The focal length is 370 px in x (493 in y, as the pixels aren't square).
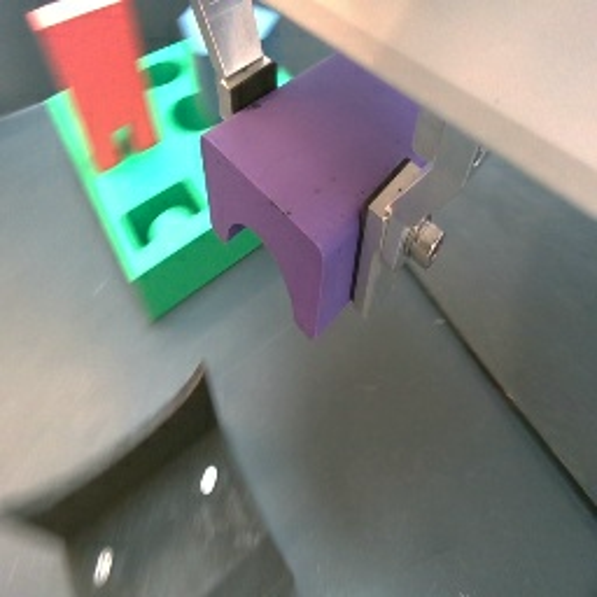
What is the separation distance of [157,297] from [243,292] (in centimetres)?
7.7

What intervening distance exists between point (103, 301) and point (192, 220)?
105 mm

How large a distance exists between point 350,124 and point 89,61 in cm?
25.6

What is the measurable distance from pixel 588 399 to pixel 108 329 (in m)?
0.386

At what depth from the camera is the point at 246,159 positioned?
12.1 centimetres

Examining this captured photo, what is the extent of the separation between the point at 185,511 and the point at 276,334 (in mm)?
129

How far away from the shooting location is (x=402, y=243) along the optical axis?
10.8cm

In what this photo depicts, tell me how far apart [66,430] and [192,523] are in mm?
119

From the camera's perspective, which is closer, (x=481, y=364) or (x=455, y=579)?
(x=455, y=579)

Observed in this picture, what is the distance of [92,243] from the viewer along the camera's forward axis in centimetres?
36.5

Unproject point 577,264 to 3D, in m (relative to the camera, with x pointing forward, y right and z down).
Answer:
(0.270, 0.214, -0.019)

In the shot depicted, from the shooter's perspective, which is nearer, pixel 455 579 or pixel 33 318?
pixel 455 579

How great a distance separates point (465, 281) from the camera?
319 mm

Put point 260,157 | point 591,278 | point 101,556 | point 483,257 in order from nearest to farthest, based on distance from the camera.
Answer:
point 260,157
point 101,556
point 591,278
point 483,257

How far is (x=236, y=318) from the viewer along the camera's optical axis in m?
0.331

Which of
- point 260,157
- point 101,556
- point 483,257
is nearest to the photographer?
point 260,157

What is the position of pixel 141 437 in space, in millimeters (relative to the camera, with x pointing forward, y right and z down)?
(224, -93, 64)

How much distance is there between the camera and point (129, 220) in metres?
0.323

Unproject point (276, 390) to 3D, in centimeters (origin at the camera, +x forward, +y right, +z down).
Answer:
(30.2, -1.3, 5.7)

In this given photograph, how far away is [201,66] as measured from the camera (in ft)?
0.833

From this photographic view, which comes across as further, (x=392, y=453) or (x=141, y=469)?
(x=392, y=453)

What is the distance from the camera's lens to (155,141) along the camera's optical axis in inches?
13.98

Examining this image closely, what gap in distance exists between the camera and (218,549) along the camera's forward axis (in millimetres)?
243
